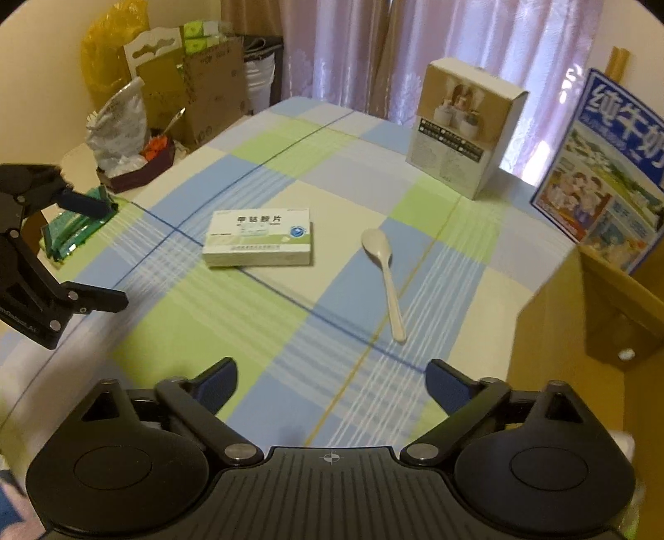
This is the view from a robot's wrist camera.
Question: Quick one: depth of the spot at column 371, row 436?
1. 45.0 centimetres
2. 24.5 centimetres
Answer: 2

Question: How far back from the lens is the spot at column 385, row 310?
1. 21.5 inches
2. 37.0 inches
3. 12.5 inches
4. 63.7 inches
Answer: 3

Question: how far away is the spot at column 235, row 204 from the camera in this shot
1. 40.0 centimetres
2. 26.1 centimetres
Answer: 1

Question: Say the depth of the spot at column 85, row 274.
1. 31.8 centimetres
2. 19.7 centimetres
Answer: 1

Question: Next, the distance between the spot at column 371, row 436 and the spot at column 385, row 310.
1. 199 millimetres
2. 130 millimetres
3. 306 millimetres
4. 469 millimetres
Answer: 2

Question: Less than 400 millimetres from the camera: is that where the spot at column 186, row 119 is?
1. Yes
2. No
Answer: 2

